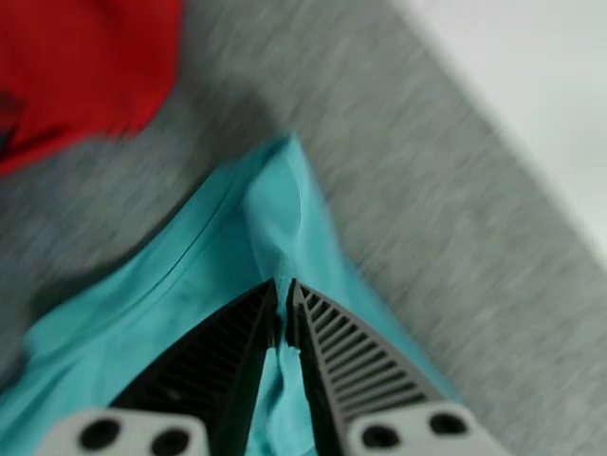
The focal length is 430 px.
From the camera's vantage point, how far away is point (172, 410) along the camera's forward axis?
8.1 centimetres

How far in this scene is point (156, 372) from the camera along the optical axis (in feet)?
0.29

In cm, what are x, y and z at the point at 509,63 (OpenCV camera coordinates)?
(13.3, -10.1, 27.1)

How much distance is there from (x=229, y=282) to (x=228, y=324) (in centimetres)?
10.8

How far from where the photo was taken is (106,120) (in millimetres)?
207

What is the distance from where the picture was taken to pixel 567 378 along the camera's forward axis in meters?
0.29

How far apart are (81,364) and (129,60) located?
0.477 feet

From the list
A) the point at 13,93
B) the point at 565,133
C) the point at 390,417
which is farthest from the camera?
the point at 565,133

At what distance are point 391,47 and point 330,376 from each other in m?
0.22

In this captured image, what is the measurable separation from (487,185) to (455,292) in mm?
68

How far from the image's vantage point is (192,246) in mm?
214

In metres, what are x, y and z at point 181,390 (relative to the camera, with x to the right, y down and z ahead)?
(-0.023, 0.033, 0.086)

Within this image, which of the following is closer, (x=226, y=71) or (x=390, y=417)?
(x=390, y=417)

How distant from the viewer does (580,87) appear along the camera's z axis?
0.26m

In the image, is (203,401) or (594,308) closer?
(203,401)

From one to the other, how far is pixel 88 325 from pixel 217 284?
0.06 metres

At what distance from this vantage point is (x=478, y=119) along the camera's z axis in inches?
10.44

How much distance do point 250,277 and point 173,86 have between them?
0.10 meters

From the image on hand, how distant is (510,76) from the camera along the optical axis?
27.3 cm

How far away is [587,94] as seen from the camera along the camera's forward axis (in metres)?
0.26

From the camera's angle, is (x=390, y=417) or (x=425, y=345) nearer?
(x=390, y=417)

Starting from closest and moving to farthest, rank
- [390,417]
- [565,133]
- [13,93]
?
[390,417], [13,93], [565,133]

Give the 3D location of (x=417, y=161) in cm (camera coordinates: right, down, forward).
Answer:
(7.0, -3.7, 25.0)
